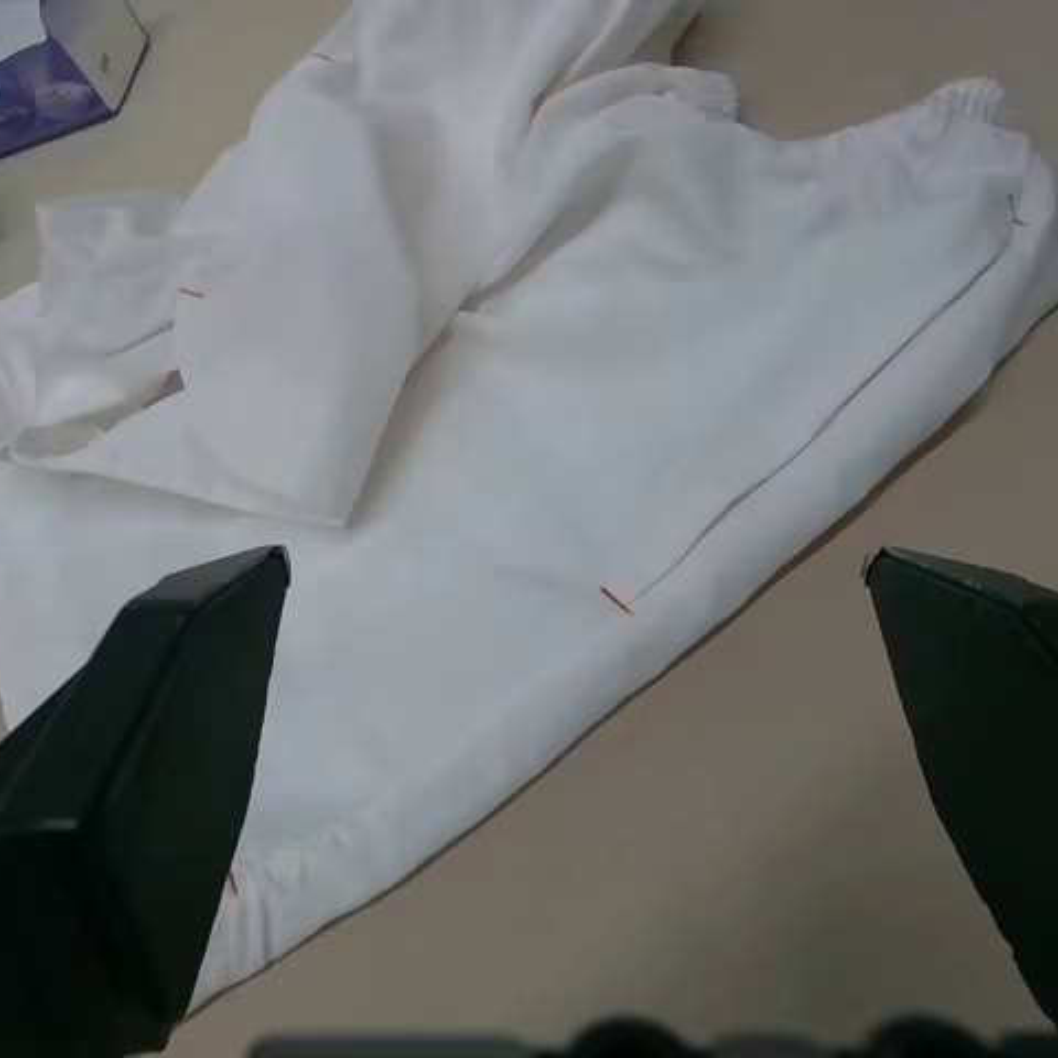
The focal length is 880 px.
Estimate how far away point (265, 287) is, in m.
0.287
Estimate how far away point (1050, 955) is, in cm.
7.0
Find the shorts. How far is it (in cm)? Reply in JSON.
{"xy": [516, 395], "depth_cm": 25.2}
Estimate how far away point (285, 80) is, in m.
0.324
